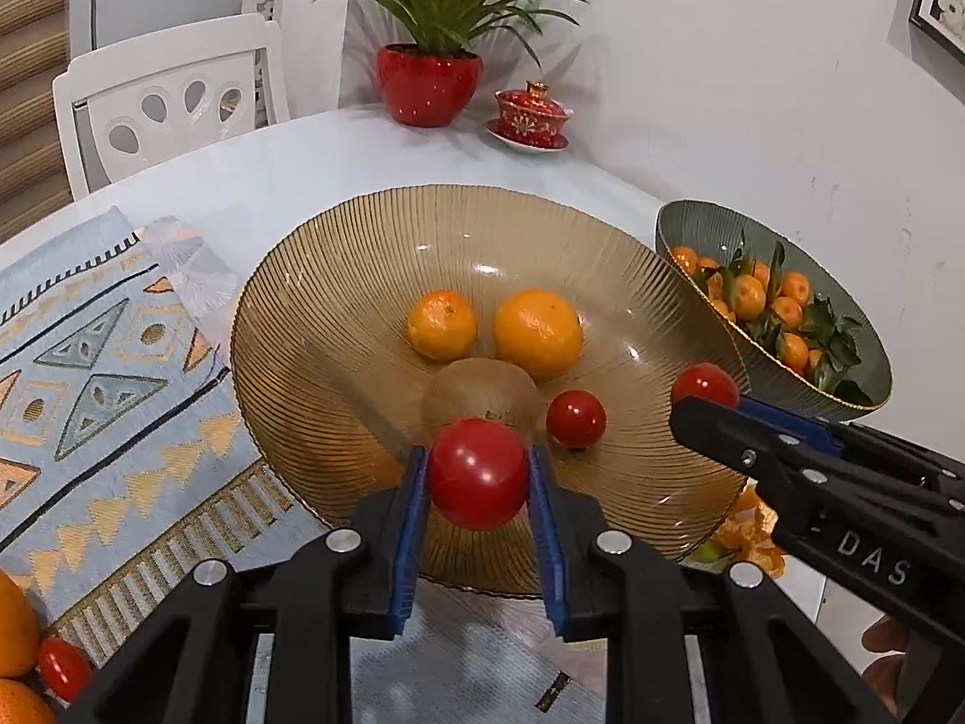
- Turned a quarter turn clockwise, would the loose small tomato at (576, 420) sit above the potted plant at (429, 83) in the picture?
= no
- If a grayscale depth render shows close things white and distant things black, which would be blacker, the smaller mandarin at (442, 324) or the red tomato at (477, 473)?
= the smaller mandarin
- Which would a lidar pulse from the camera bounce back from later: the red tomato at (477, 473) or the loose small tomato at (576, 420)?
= the loose small tomato
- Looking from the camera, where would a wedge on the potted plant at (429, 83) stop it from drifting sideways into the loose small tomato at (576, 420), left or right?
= right
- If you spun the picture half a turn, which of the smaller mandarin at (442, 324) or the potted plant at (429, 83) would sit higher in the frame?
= the smaller mandarin
